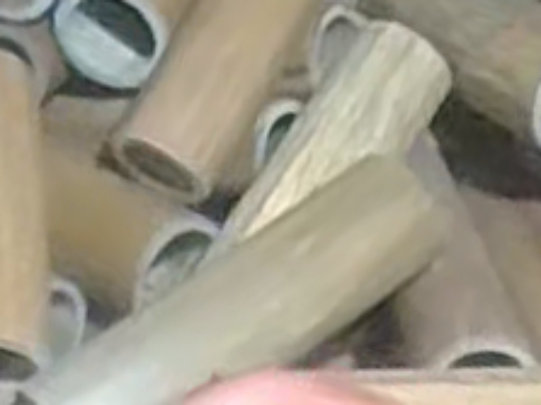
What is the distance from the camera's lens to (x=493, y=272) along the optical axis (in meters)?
0.71

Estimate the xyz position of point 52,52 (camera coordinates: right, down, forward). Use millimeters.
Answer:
(-109, -75, 797)

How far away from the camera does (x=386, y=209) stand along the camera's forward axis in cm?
63.2

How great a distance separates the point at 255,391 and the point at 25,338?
282mm

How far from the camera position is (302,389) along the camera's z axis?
13.81 inches

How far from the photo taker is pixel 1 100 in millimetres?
716

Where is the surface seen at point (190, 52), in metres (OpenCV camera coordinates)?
(-0.036, -0.068, 0.716)

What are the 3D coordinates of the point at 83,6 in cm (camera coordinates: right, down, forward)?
(-9.4, -9.8, 79.6)

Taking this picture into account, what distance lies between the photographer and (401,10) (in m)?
0.77

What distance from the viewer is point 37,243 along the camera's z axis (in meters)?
0.66

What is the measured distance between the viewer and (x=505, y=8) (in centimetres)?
73.8

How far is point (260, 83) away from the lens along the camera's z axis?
72.3 centimetres

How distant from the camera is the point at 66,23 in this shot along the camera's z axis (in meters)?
0.80

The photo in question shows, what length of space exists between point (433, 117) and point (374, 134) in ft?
0.15

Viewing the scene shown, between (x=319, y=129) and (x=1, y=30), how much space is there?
17.9 centimetres
